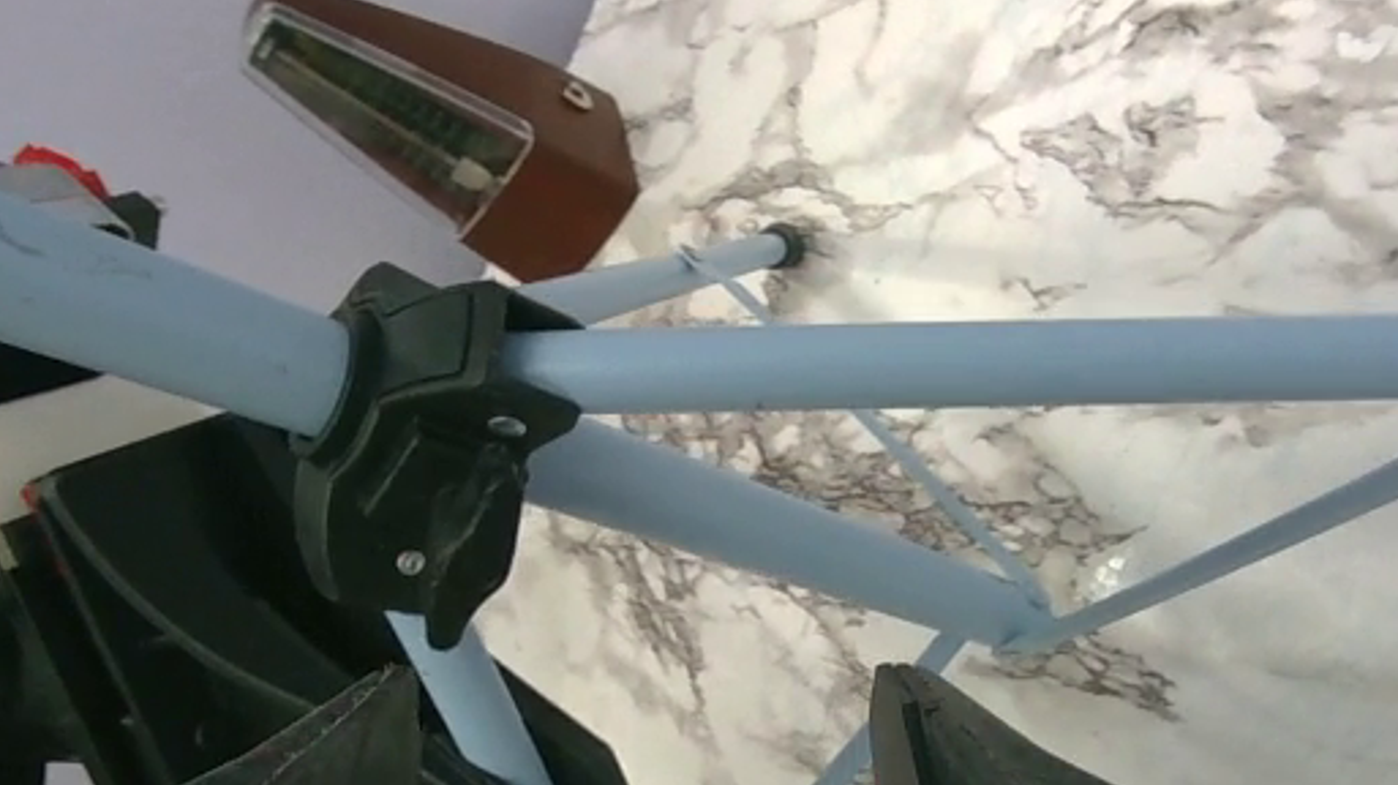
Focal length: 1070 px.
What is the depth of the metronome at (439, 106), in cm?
58.5
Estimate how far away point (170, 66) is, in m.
0.623
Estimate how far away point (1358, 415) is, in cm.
28.4
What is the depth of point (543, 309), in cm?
16.3
